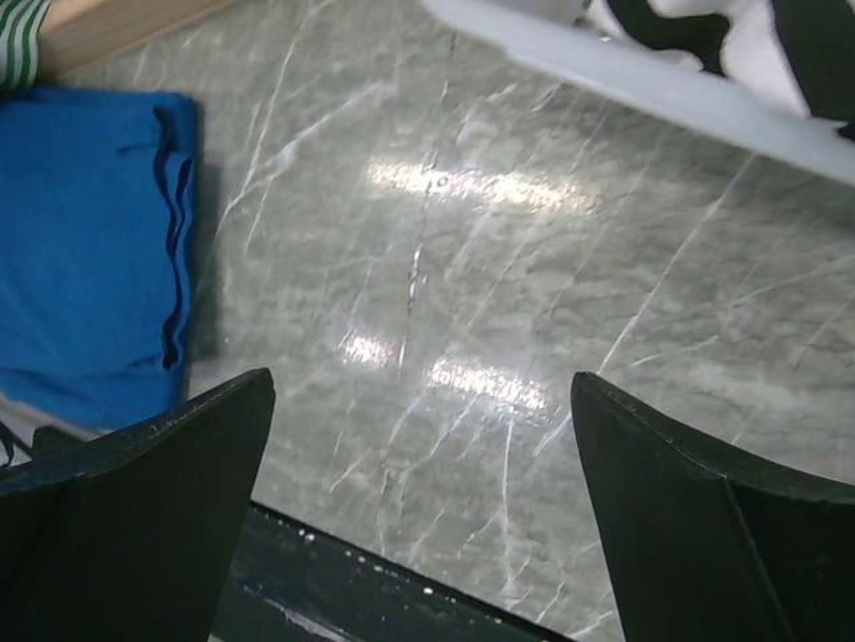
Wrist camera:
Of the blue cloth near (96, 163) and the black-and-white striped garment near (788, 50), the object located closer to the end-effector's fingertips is the black-and-white striped garment.
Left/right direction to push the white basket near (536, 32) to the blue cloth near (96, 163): left.
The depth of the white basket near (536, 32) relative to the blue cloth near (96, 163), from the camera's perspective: closer.
